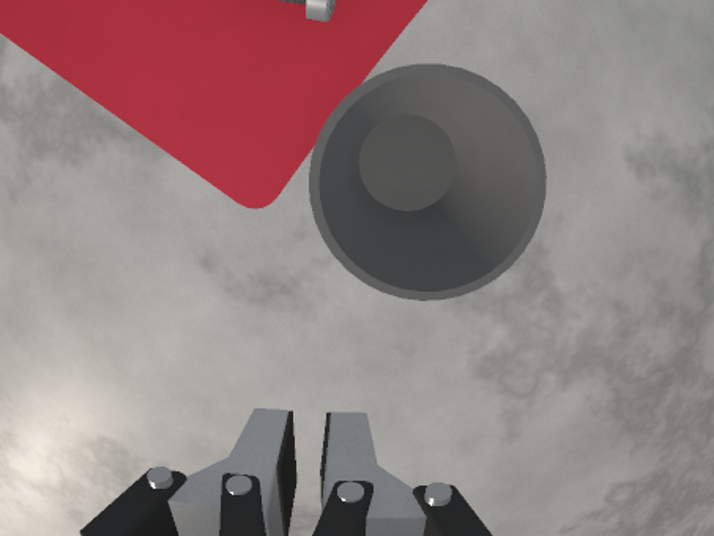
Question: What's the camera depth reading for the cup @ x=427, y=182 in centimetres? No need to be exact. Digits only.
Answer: 21

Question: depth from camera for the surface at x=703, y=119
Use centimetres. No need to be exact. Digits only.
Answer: 20

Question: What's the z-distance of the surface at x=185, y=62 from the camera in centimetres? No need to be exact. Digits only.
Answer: 20

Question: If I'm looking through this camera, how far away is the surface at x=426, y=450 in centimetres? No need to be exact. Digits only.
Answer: 26

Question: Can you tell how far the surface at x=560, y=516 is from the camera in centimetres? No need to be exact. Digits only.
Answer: 28

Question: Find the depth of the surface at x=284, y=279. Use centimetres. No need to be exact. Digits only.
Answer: 23

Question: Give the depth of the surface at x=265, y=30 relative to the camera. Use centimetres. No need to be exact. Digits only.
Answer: 19

